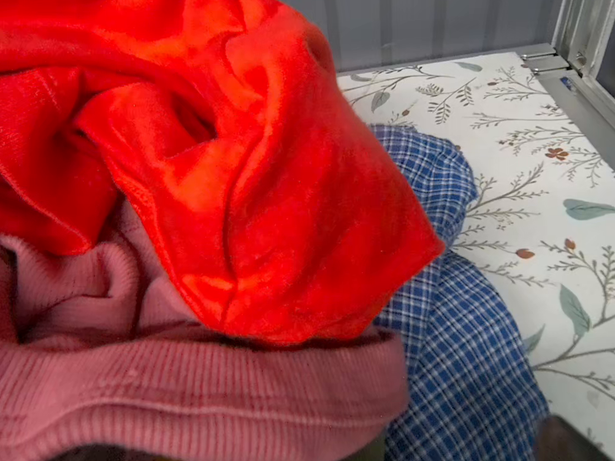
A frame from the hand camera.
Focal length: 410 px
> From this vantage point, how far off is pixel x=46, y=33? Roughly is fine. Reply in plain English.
Measured from the camera, pixel x=46, y=33 is 13 centimeters away.
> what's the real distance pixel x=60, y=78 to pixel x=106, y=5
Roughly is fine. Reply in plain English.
Straight-line distance, pixel x=60, y=78 to pixel x=106, y=5: 4 centimeters.
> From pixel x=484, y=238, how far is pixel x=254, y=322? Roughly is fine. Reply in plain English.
As the crow flies, pixel x=484, y=238 to pixel x=254, y=322 is 19 centimeters.
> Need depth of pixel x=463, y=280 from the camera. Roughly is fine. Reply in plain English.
Looking through the camera, pixel x=463, y=280 is about 19 centimeters away.
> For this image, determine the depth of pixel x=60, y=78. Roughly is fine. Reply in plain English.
As far as I can tell, pixel x=60, y=78 is 12 centimeters from the camera.
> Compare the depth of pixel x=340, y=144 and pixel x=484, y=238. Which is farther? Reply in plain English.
Between pixel x=340, y=144 and pixel x=484, y=238, the one lying at greater depth is pixel x=484, y=238.
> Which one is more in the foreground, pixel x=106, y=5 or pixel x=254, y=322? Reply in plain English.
Of pixel x=106, y=5 and pixel x=254, y=322, the one in front from the camera's view is pixel x=254, y=322.
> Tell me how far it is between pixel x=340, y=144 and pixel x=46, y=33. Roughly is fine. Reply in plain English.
Measured point to point, pixel x=340, y=144 and pixel x=46, y=33 are 10 centimeters apart.
